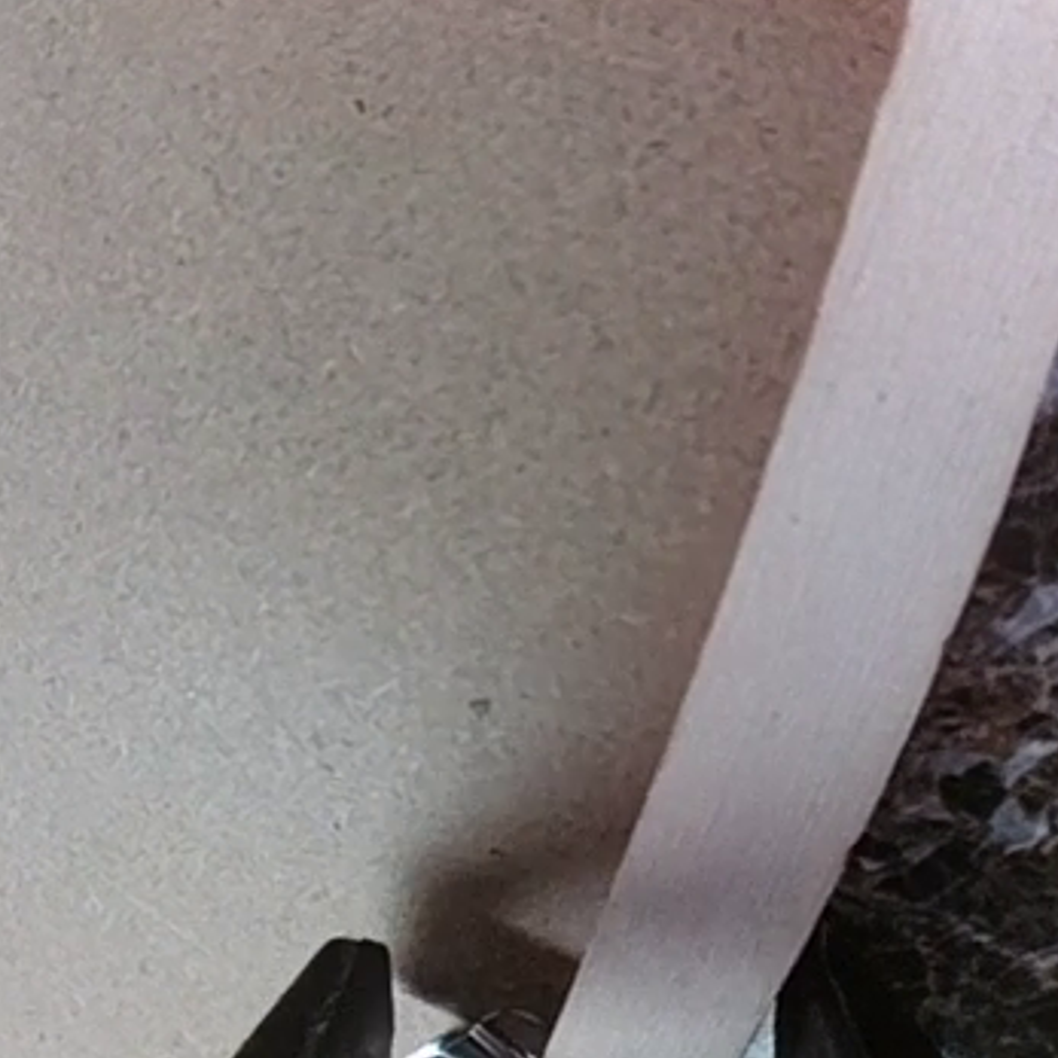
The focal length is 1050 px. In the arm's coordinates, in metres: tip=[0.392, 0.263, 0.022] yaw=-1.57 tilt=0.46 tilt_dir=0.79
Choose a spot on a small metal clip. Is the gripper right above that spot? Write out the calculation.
Small metal clip: at (483, 1056)
Spot straight below the gripper: (586, 986)
Gap right in the picture: about -0.010 m
Gap up in the picture: about -0.009 m
Picture right, in the arm's axes = (cos(yaw), sin(yaw)) = (cos(-1.57), sin(-1.57)) = (0.001, -1.000)
Picture up, in the arm's axes = (-sin(yaw), cos(yaw)) = (1.000, 0.001)
Move = gap right * picture right + gap up * picture up = -0.010 * (0.001, -1.000) + (-0.009) * (1.000, 0.001) = (-0.009, 0.010) m
Target = tip + move = (0.392, 0.263) + (-0.009, 0.010) = (0.383, 0.273) m
Distance to move = sqrt((-0.009)^2 + 0.010^2) = 0.013 m
Lined up (within 0.02 m)? 0.013 < 0.02, so yes
